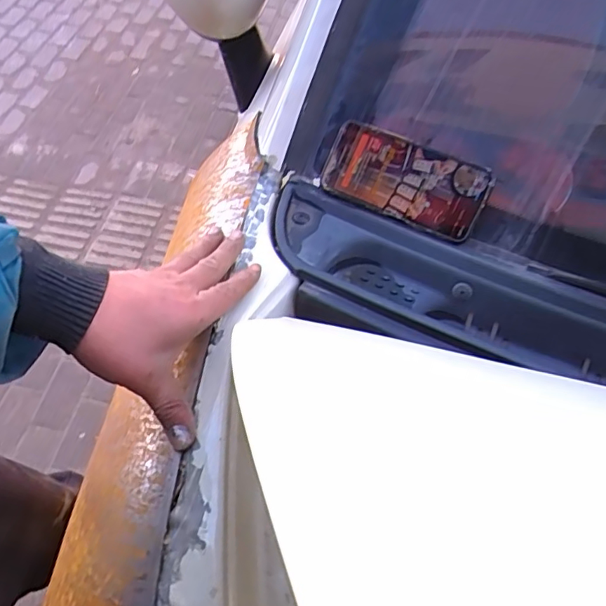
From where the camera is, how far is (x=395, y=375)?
0.453 m

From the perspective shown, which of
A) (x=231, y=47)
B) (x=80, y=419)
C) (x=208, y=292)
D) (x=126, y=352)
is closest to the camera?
(x=126, y=352)

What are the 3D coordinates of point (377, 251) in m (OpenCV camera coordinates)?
(0.074, -0.051, 0.527)

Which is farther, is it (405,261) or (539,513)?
(405,261)

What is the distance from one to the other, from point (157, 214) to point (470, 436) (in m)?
1.680

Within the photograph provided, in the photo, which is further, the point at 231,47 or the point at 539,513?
the point at 231,47

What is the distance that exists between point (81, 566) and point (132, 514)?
0.064 metres

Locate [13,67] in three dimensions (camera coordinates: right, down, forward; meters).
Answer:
(-1.309, -1.065, 2.412)

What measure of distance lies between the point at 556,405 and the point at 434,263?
0.173m

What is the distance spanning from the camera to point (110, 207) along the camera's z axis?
6.360 feet

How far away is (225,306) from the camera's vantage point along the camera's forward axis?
448mm

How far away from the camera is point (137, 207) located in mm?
1923

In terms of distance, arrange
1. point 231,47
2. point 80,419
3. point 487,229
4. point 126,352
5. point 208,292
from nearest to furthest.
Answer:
point 126,352, point 208,292, point 487,229, point 231,47, point 80,419

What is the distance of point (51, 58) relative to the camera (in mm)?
2449

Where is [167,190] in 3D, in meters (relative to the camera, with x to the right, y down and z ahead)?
(-0.508, -0.422, 1.994)

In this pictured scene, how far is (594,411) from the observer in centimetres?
38.6

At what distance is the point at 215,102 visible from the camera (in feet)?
8.348

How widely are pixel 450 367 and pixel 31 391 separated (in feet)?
4.459

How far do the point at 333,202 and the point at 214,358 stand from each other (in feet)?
0.691

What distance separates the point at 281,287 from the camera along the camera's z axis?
1.626 feet

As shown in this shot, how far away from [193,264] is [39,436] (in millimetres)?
1174

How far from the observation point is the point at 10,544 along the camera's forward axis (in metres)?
0.590

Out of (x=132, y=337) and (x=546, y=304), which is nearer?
(x=132, y=337)
